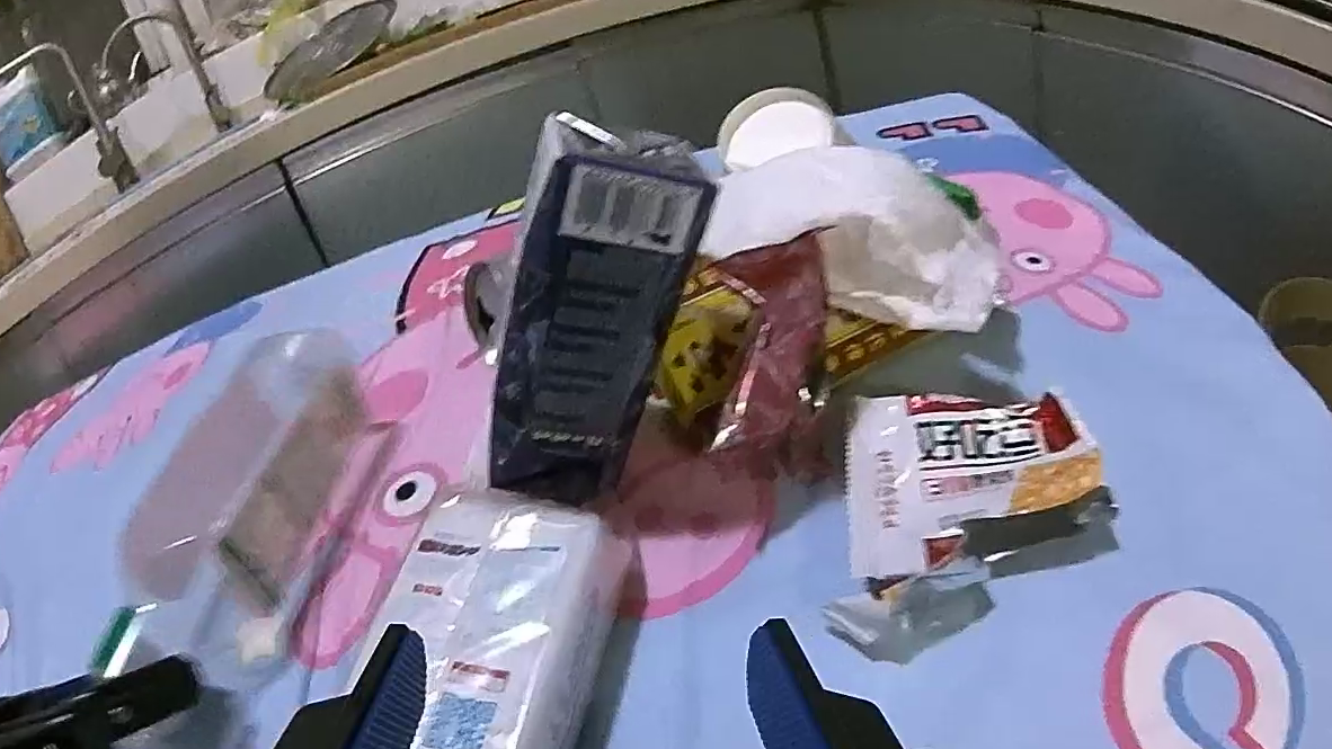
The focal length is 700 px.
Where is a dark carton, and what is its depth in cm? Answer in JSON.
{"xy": [591, 332], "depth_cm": 19.1}
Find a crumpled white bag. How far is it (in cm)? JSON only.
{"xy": [872, 242], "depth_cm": 20.4}
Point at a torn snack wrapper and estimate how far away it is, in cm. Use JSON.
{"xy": [974, 479], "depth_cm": 18.2}
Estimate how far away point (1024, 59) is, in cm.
52.9
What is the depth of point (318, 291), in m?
0.509
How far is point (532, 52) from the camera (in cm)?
73.2
